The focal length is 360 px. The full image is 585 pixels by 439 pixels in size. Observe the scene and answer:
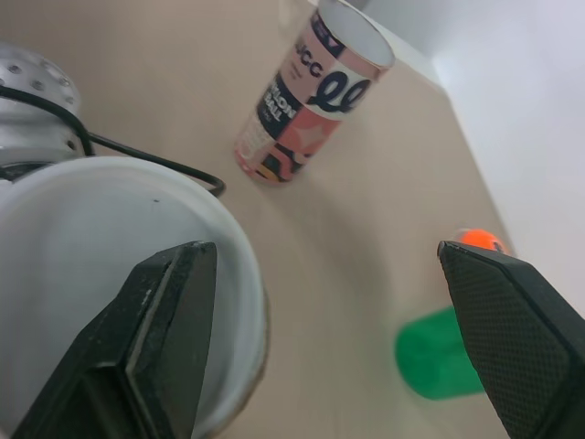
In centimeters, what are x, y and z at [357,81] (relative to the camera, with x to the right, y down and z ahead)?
(4.5, -9.6, 25.2)

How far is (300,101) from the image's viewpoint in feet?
0.880

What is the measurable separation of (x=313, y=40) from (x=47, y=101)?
0.165m

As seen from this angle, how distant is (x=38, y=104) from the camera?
177 mm

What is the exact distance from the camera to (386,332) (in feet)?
1.063

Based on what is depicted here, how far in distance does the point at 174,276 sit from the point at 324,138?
24.7 centimetres

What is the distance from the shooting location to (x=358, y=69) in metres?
0.244

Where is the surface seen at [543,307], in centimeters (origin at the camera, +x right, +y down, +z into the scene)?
(4.5, 1.6, 6.4)

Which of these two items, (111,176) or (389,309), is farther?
(389,309)

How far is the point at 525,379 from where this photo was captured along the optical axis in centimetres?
6.6

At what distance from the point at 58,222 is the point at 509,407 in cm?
10.8

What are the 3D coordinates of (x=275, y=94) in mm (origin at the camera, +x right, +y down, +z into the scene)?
(-14, -98, 281)

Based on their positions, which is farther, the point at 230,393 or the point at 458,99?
the point at 458,99

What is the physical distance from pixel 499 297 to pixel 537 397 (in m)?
0.019

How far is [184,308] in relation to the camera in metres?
0.070

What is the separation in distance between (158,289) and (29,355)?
41 millimetres

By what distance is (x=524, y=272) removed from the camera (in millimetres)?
72

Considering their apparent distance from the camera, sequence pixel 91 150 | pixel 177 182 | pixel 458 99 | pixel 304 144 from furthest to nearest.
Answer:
pixel 458 99 → pixel 304 144 → pixel 91 150 → pixel 177 182

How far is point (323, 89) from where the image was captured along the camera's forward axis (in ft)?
0.842

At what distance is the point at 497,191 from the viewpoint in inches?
23.52

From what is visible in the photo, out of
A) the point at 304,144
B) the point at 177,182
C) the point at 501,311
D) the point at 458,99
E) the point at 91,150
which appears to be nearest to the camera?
the point at 501,311

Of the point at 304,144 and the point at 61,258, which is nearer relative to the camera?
the point at 61,258

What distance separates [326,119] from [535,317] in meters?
0.234
